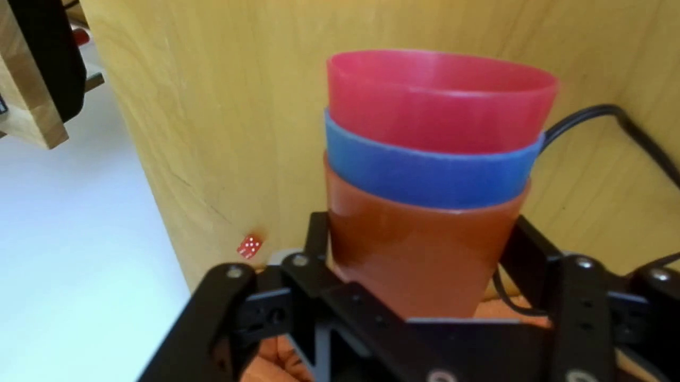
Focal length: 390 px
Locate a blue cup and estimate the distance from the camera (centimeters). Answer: (x=430, y=175), 11.1 cm
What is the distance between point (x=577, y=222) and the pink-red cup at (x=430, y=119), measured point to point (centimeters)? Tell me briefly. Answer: The distance separating point (x=577, y=222) and the pink-red cup at (x=430, y=119) is roughly 17.7 cm.
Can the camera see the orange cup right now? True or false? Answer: true
